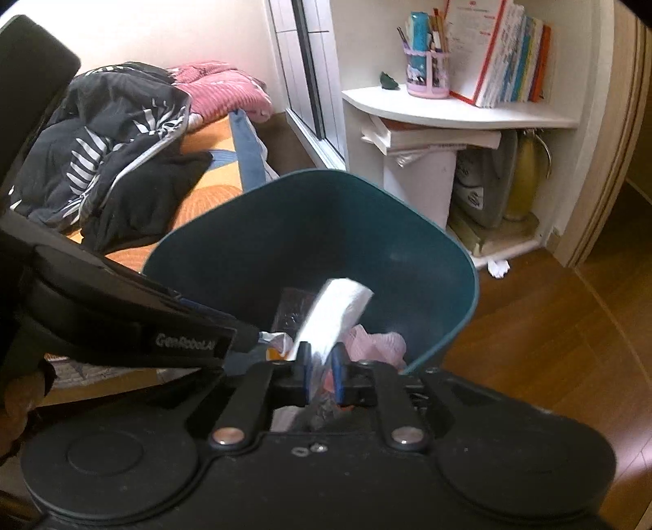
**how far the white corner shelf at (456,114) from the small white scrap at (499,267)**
0.457 m

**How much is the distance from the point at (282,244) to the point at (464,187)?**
0.600 m

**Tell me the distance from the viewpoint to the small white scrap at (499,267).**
0.733 m

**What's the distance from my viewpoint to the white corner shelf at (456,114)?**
0.456 m

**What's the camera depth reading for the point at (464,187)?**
0.714 m

